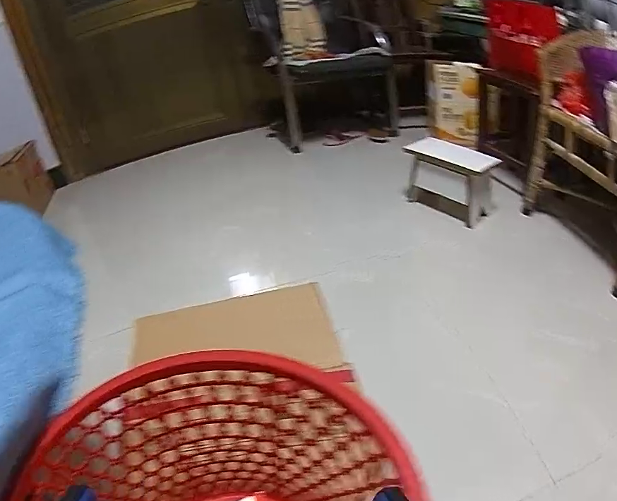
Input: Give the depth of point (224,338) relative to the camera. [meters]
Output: Close to 0.455 m.
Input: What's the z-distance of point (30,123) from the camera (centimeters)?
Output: Depth: 209.0 cm.
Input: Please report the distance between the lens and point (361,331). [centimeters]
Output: Depth: 107.9 cm.
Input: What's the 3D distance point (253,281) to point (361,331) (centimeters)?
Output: It comes to 38.7 cm.
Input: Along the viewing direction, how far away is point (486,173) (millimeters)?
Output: Roughly 1430 mm from the viewpoint.
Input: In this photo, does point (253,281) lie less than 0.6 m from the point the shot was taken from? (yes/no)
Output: No
